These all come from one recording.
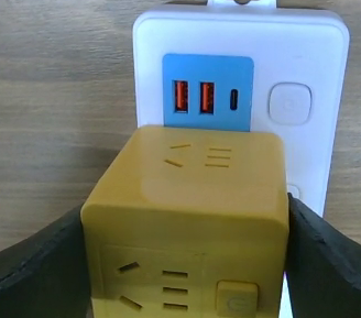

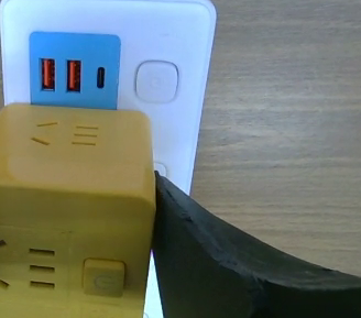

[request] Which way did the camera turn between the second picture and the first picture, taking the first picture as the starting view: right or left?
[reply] right
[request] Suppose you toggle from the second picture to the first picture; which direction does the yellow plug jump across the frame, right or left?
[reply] right
